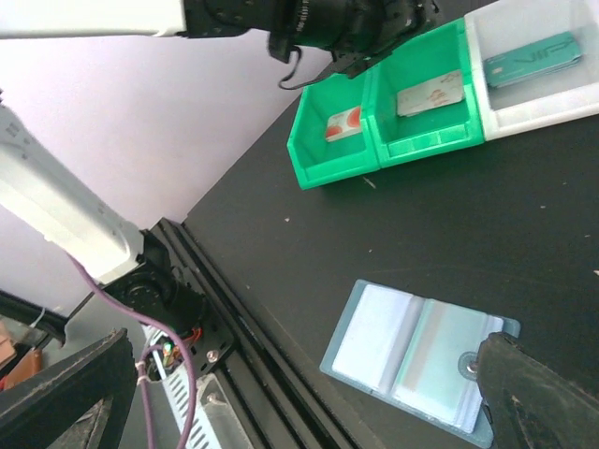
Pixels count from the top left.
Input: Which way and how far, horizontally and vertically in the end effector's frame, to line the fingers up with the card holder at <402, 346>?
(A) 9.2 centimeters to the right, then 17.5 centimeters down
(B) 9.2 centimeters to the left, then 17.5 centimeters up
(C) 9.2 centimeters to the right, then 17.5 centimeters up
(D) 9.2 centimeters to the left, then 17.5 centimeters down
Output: A
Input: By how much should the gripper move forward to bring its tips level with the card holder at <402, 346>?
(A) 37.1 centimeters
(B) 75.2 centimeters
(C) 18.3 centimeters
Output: C
